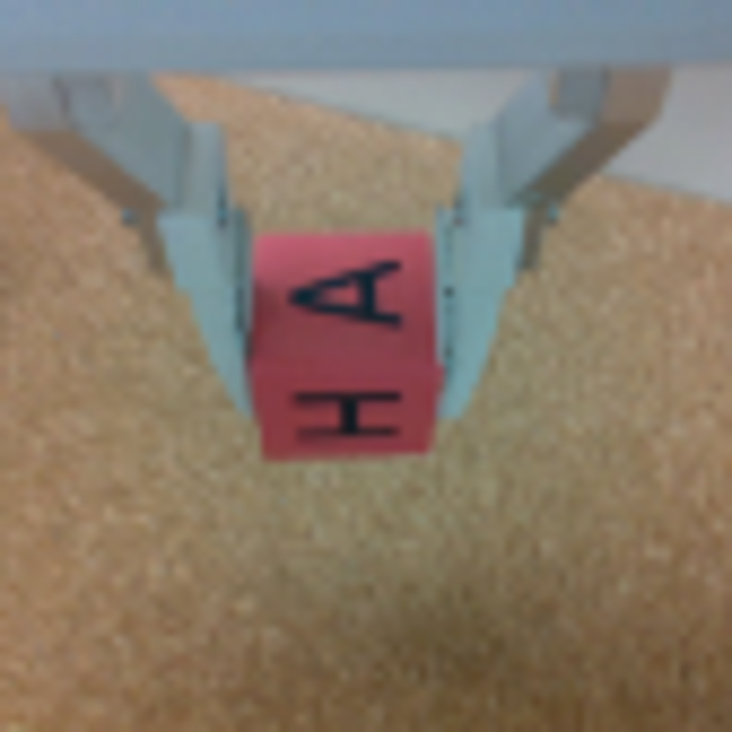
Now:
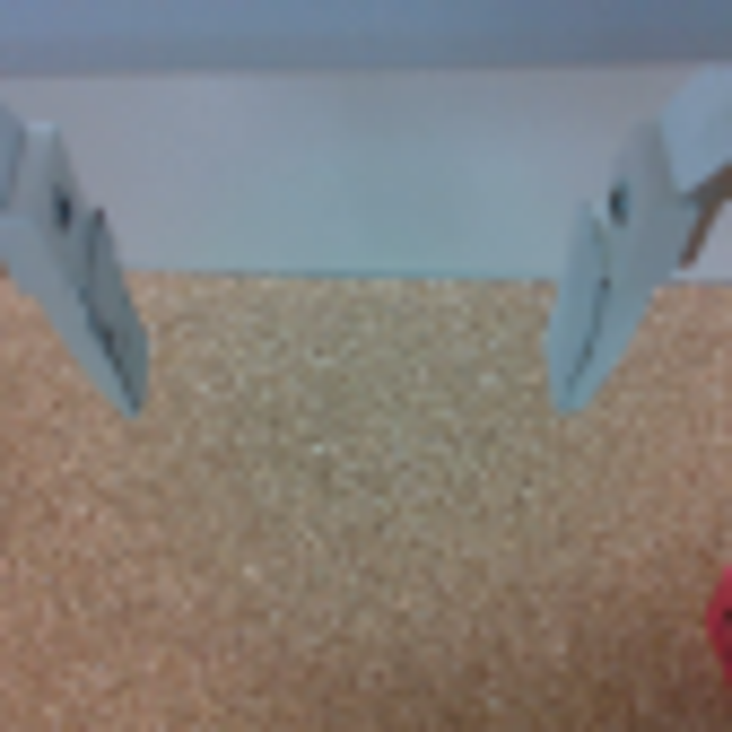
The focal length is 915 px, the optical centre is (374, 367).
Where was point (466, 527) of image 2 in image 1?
hidden
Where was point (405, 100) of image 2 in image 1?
out of view
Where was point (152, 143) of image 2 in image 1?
out of view
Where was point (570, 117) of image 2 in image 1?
out of view
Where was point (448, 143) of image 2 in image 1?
out of view
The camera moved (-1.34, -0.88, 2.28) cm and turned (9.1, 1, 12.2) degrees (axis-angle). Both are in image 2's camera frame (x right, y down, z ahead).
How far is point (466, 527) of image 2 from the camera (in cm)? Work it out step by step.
Same point in image 1: hidden, so can't triangulate
Estimated depth ≈ 34.1 cm
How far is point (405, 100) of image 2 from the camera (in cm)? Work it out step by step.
Same point in image 1: out of view, so can't triangulate
Estimated depth ≈ 41.9 cm
